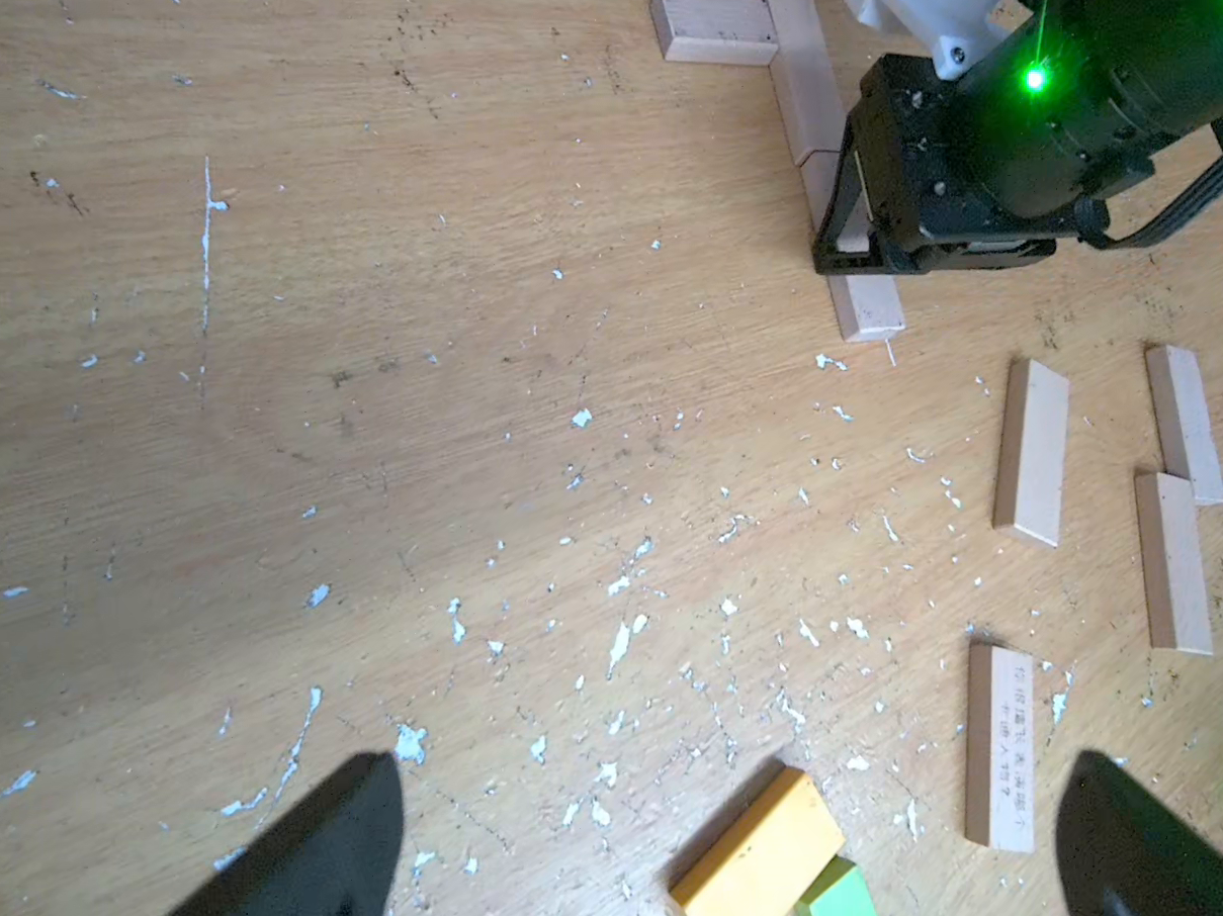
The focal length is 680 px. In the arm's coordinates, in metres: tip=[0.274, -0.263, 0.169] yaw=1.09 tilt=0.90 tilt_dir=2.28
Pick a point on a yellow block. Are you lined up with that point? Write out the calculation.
Yellow block: pixel (755, 873)
Spot straight below the gripper: (515, 715)
Error right in the image ≈ 0.083 m
Error up in the image ≈ -0.049 m
Image right, in the arm's axes = (cos(yaw), sin(yaw)) = (cos(1.09), sin(1.09)) = (0.462, 0.887)
Image up, in the arm's axes = (-sin(yaw), cos(yaw)) = (-0.887, 0.462)
Move = error right × image right + error up × image up = 0.083 × (0.462, 0.887) + (-0.049) × (-0.887, 0.462) = (0.082, 0.051) m
New position = tip + move = (0.274, -0.263) + (0.082, 0.051) = (0.356, -0.212) m
Length of the move = √(0.082² + 0.051²) = 0.097 m
Lined up (within 0.02 m)? 0.097 ≥ 0.02, so no
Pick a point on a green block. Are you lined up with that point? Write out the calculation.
Green block: pixel (836, 907)
Spot straight below the gripper: (515, 715)
Error right in the image ≈ 0.116 m
Error up in the image ≈ -0.063 m
Image right, in the arm's axes = (cos(yaw), sin(yaw)) = (cos(1.09), sin(1.09)) = (0.462, 0.887)
Image up, in the arm's axes = (-sin(yaw), cos(yaw)) = (-0.887, 0.462)
Move = error right × image right + error up × image up = 0.116 × (0.462, 0.887) + (-0.063) × (-0.887, 0.462) = (0.109, 0.074) m
New position = tip + move = (0.274, -0.263) + (0.109, 0.074) = (0.383, -0.189) m
Length of the move = √(0.109² + 0.074²) = 0.132 m
Lined up (within 0.02 m)? 0.132 ≥ 0.02, so no
